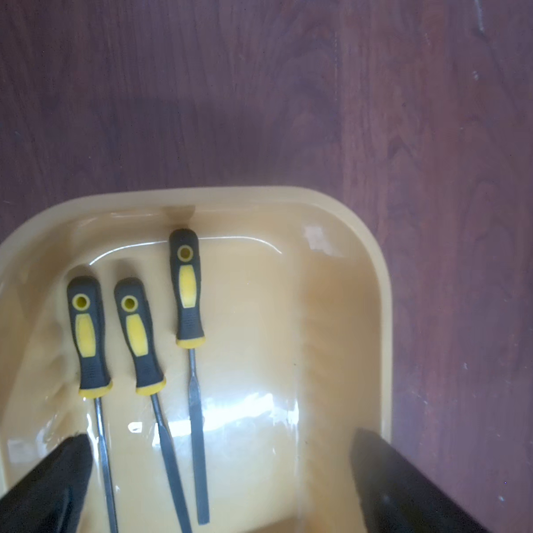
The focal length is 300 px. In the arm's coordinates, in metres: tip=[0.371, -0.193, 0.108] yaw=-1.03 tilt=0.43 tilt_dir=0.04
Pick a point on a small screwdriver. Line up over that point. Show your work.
Small screwdriver: pixel (83, 287)
Spot straight below the gripper: (192, 348)
Offset right in the image ≈ -0.057 m
Offset up in the image ≈ 0.039 m
Image right, in the arm's axes = (cos(yaw), sin(yaw)) = (cos(-1.03), sin(-1.03)) = (0.515, -0.857)
Image up, in the arm's axes = (-sin(yaw), cos(yaw)) = (0.857, 0.515)
Move = offset right * image right + offset up * image up = -0.057 * (0.515, -0.857) + 0.039 * (0.857, 0.515) = (0.004, 0.069) m
Goal = tip + move = (0.371, -0.193) + (0.004, 0.069) = (0.375, -0.124) m
Length of the move = sqrt(0.004^2 + 0.069^2) = 0.069 m
Lined up already (within 0.02 m)? 0.069 >= 0.02, so no
